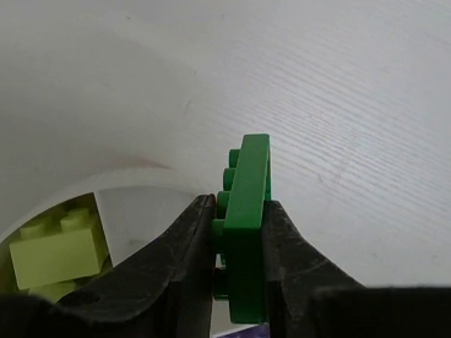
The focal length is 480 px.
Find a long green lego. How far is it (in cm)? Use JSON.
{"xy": [240, 283], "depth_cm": 12.5}
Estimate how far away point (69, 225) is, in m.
0.196
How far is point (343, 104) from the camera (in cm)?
30.6
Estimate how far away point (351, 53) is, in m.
0.304
